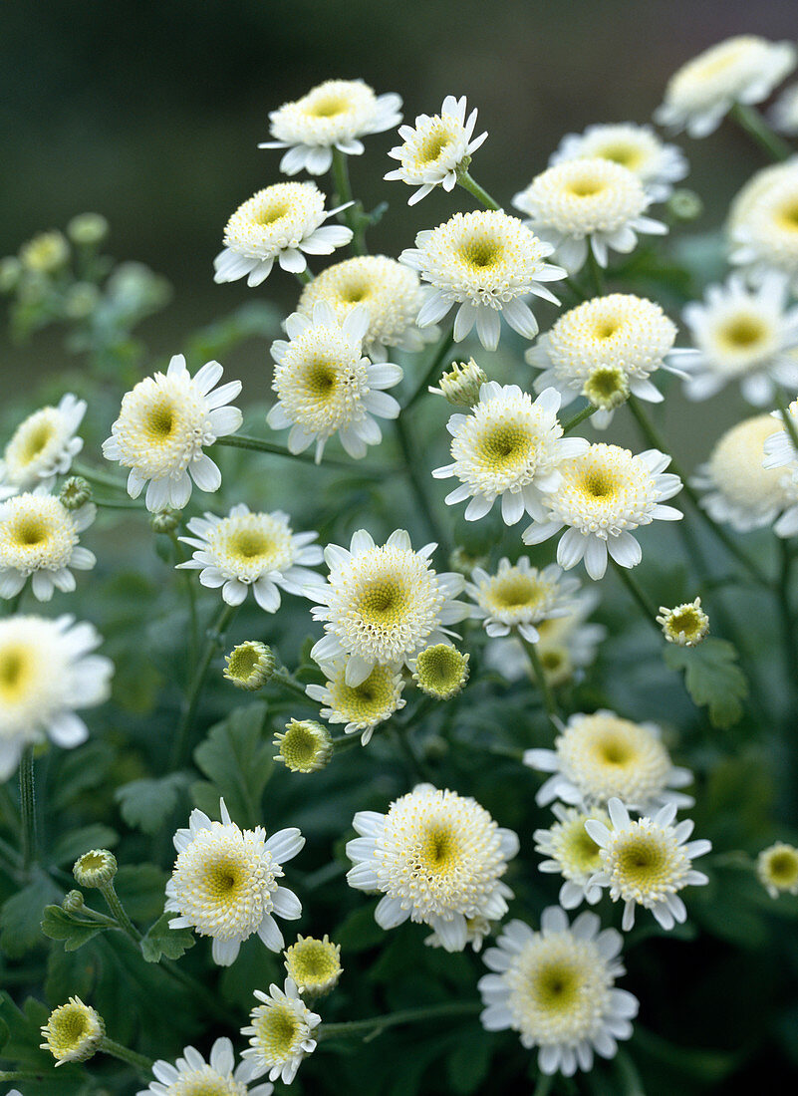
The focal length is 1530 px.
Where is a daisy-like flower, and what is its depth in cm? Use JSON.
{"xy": [432, 863], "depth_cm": 20.0}
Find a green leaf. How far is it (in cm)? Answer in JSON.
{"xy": [711, 678], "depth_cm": 21.7}
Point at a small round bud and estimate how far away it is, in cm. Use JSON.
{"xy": [314, 964], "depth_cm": 19.8}
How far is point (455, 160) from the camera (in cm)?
20.6
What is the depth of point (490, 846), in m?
0.202
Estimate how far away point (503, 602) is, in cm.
21.2
